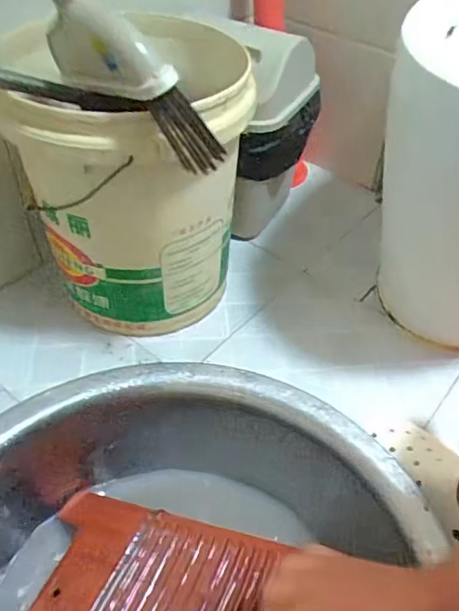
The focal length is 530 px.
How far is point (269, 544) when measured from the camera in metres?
0.468

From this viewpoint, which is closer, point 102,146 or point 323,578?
point 323,578

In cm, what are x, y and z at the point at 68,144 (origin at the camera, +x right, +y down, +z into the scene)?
(-17.0, -17.1, 58.1)

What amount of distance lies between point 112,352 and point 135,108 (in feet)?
1.238

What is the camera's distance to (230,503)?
610 mm

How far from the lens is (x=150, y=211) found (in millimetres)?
655

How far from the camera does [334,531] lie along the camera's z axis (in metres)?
0.574

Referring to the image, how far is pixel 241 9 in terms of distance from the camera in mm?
1088

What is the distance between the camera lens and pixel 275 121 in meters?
0.839

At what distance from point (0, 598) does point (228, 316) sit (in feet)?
1.582

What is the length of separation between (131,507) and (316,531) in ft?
0.670

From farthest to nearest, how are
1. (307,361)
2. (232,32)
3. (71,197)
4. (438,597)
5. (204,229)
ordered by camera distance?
(232,32), (307,361), (204,229), (71,197), (438,597)

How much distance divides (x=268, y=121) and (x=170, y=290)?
30.4 centimetres

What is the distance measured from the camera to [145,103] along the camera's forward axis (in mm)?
541

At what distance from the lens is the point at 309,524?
23.03 inches

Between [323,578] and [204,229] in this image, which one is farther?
[204,229]

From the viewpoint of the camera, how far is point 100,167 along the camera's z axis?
1.959ft

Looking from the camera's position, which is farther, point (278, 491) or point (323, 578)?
point (278, 491)

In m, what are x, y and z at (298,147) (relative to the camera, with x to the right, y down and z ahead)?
(0.117, -0.269, 0.919)

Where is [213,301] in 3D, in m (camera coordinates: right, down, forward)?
(-0.025, -0.007, 0.846)

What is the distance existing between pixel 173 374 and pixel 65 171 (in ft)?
0.854

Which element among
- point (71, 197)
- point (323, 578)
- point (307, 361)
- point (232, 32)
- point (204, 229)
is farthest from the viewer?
point (232, 32)

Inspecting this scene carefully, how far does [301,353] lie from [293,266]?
234 mm
